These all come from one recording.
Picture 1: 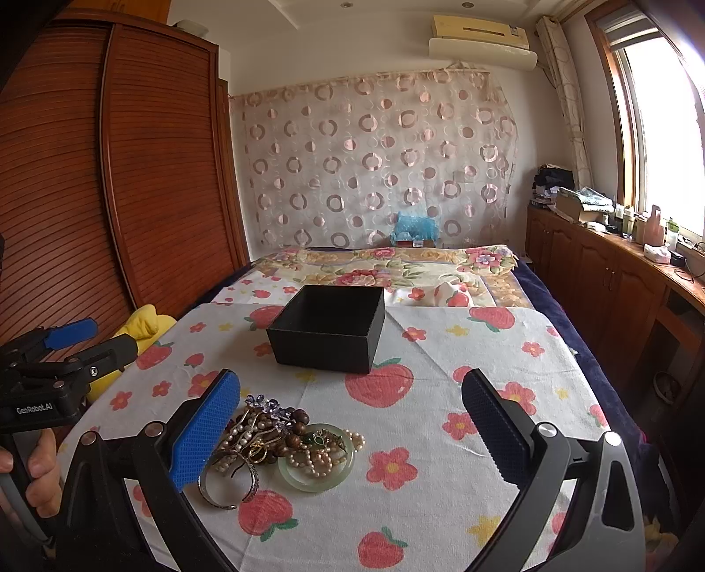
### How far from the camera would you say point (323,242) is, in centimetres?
approx. 227.7 cm

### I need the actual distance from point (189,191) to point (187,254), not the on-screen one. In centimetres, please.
approx. 29.8 cm

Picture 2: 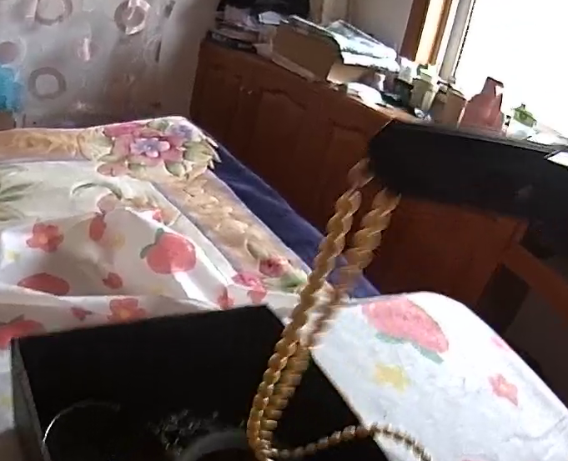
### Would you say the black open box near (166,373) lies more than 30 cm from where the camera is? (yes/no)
no

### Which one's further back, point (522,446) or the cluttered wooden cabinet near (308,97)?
the cluttered wooden cabinet near (308,97)

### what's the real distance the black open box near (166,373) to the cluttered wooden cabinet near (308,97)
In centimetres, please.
approx. 163.1 cm

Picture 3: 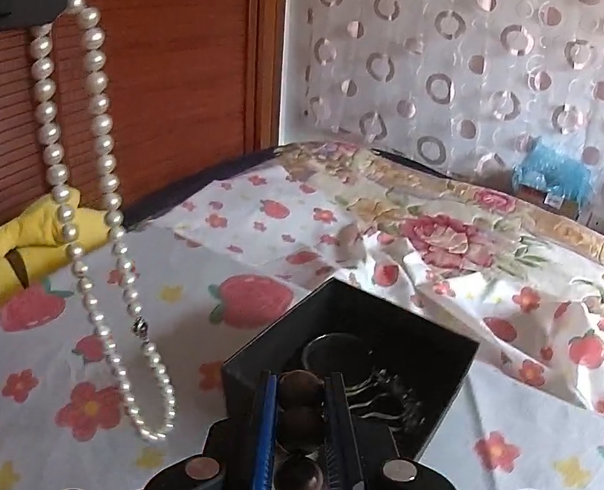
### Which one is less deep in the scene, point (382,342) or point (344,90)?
point (382,342)

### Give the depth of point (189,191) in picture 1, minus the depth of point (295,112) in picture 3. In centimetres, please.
-133.2 cm

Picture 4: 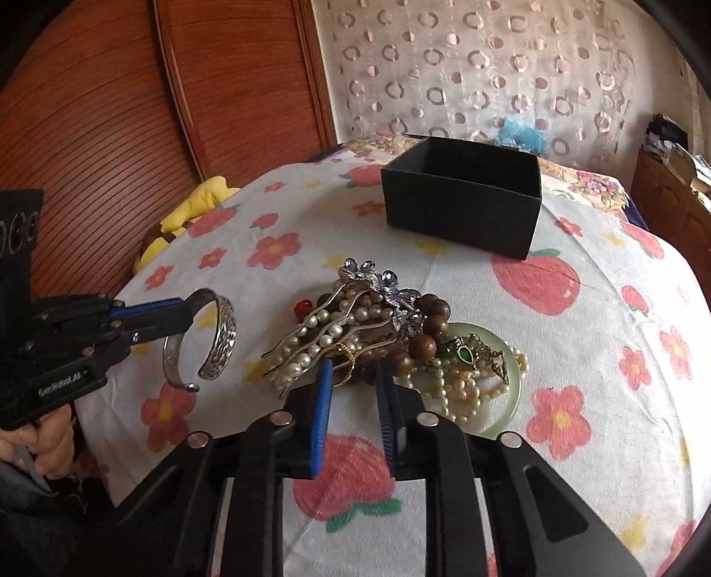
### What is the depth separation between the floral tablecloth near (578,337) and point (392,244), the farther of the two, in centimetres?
approx. 9.0 cm

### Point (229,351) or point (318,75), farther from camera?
point (318,75)

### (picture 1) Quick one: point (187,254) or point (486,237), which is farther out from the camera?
point (486,237)

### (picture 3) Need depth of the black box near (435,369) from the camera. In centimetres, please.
approx. 29.4 cm

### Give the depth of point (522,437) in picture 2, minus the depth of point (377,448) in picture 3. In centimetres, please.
24.4 cm

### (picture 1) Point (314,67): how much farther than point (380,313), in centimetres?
approx. 124.2 cm

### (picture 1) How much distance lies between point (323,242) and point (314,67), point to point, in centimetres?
approx. 156.3 cm

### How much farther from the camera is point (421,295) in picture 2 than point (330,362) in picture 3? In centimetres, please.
13.0 cm

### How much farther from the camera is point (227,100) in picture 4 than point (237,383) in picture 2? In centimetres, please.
44.2 cm

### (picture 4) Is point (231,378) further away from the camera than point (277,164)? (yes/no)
no

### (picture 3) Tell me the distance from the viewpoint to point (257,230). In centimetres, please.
approx. 96.7 cm

